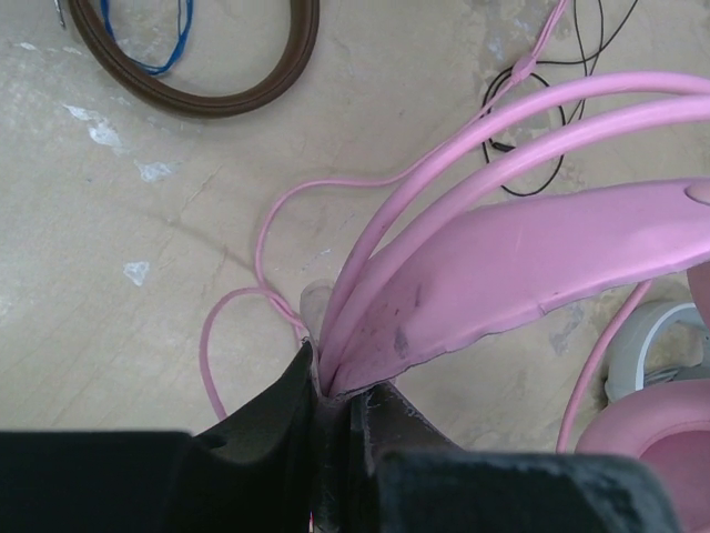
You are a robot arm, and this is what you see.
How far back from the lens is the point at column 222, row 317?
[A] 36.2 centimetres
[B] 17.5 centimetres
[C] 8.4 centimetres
[A] 36.2 centimetres
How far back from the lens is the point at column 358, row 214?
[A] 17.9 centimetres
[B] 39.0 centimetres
[B] 39.0 centimetres
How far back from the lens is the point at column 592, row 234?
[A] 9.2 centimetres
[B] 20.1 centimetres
[A] 9.2 centimetres
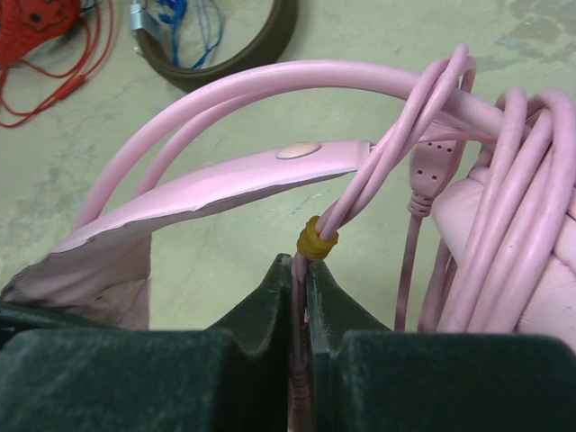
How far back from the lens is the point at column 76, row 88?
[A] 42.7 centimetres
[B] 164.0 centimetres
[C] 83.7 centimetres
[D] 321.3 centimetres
[A] 42.7 centimetres
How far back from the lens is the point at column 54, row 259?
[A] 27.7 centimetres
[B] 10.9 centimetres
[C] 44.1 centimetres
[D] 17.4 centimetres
[B] 10.9 centimetres
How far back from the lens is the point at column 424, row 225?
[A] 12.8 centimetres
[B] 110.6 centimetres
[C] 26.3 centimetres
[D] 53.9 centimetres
[C] 26.3 centimetres
